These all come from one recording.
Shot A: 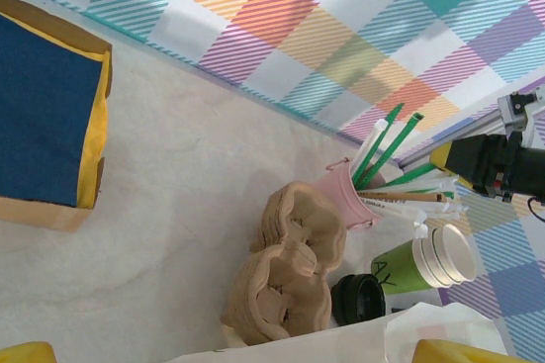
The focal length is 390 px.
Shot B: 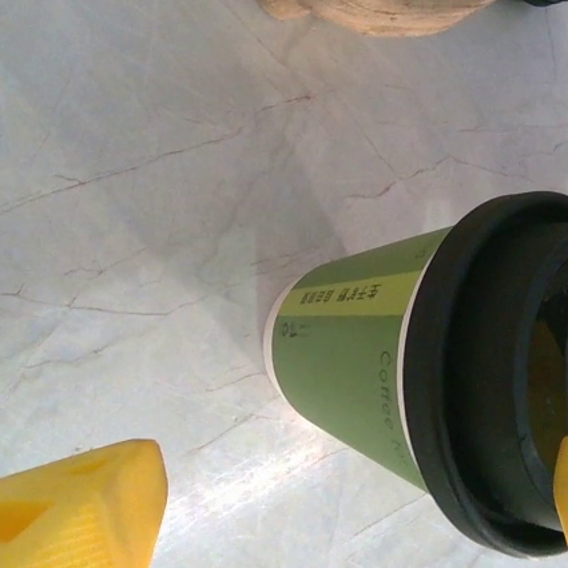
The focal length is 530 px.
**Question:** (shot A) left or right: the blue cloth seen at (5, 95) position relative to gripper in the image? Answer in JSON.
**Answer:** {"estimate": "left"}

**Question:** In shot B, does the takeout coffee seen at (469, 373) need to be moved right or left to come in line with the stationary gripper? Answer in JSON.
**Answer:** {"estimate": "left"}

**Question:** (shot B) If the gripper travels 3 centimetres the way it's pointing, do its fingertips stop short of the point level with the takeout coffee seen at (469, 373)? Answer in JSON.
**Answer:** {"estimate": false}

